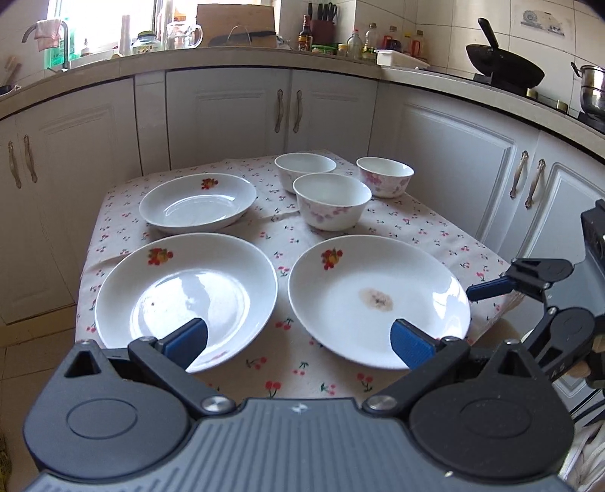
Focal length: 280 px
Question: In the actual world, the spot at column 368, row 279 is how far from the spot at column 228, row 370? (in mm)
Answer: 177 mm

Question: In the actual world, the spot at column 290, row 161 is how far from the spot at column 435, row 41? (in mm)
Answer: 1247 mm

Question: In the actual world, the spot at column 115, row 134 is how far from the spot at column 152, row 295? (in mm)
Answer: 594 mm

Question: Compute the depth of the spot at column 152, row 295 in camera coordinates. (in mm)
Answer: 265 mm

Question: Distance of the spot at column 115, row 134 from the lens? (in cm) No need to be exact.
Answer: 59 cm

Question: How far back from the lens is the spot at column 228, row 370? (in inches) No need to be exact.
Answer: 8 in

